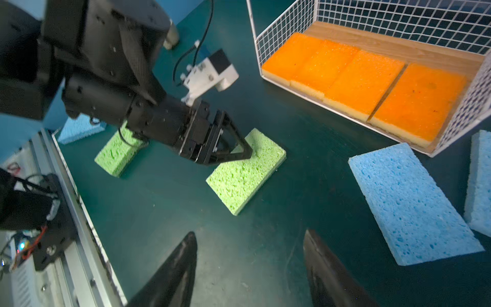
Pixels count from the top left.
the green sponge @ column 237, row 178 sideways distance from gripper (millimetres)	12 to the left
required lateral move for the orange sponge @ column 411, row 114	right
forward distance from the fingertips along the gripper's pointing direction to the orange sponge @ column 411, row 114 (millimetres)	154
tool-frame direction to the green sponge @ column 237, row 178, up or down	down
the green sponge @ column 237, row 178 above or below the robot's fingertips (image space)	above
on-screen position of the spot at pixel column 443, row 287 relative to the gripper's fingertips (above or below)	below
